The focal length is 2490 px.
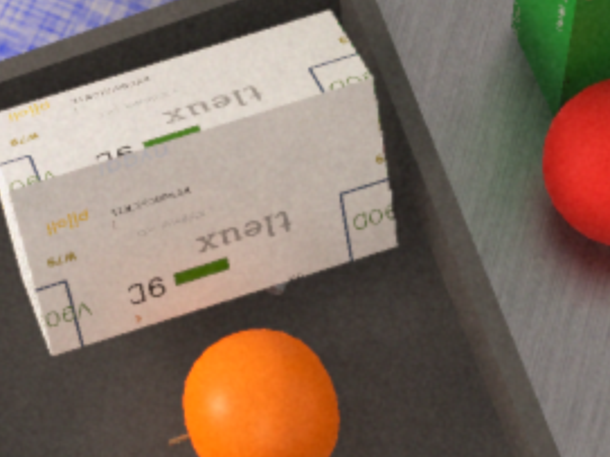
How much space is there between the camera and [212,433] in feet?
3.75

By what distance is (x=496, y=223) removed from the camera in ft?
4.07

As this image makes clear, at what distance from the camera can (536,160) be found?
4.102 ft

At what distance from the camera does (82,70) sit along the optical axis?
1215mm

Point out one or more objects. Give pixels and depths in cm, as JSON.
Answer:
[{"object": "box", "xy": [192, 181], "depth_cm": 113.3}]

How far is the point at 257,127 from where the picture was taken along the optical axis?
1127mm

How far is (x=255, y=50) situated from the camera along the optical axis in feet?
3.80

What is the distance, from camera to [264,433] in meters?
1.14
